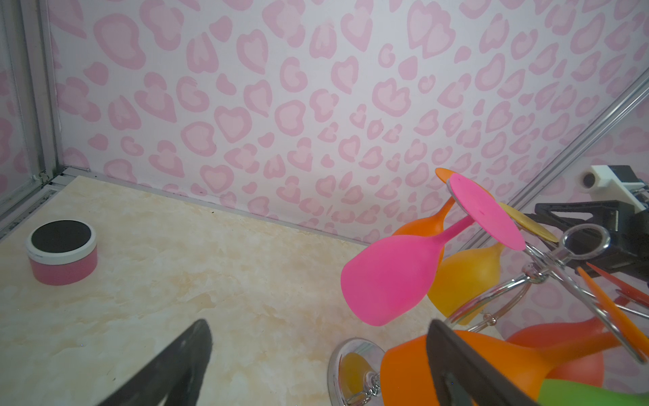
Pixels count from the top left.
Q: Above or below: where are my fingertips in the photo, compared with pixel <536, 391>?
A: Above
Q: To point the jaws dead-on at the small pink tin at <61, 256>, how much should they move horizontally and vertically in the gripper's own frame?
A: Left: 31.1 cm, then down: 9.2 cm
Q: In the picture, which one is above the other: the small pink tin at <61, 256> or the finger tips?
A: The small pink tin at <61, 256>
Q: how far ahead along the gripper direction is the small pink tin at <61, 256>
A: 16.4 cm
